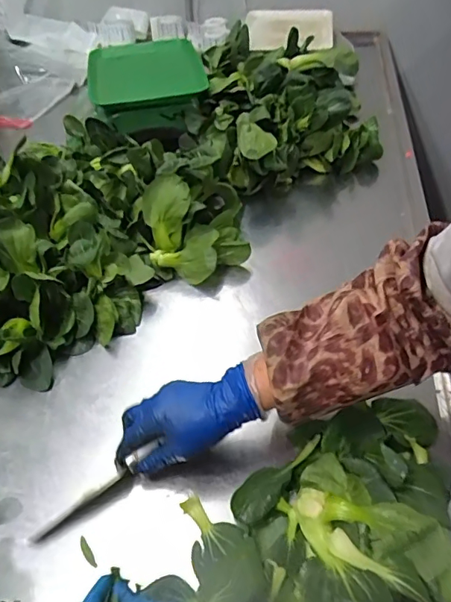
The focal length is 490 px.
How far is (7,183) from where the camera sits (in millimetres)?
632

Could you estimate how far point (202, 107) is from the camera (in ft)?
3.069

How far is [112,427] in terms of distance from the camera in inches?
20.80

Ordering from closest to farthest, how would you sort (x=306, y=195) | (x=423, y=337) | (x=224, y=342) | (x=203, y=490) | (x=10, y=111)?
(x=423, y=337) → (x=203, y=490) → (x=224, y=342) → (x=306, y=195) → (x=10, y=111)

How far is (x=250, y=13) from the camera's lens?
1271 millimetres

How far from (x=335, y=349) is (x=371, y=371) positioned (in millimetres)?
36

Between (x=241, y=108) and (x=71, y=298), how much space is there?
1.812 ft

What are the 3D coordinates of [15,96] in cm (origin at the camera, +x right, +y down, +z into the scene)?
(-45.5, -43.7, 107.7)

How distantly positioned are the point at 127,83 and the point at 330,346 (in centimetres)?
92.4

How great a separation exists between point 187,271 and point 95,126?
0.362 metres

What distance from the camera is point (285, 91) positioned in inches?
36.08

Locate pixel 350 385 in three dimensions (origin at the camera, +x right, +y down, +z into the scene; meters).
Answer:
(0.108, 0.074, 0.419)

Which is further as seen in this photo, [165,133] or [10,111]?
[10,111]

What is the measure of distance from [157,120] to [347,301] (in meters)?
0.647

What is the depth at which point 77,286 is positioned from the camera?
2.019ft

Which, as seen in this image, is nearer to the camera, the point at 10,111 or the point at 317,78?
the point at 317,78

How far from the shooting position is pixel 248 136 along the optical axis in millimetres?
790

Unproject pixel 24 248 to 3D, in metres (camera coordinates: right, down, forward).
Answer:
(-0.245, -0.062, 0.593)

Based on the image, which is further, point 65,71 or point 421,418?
point 65,71

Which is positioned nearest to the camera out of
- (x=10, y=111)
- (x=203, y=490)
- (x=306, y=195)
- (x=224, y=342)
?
(x=203, y=490)

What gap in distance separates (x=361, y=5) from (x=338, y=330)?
1.278 m

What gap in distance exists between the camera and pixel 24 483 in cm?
47.9

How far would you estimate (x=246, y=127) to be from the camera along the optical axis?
796mm
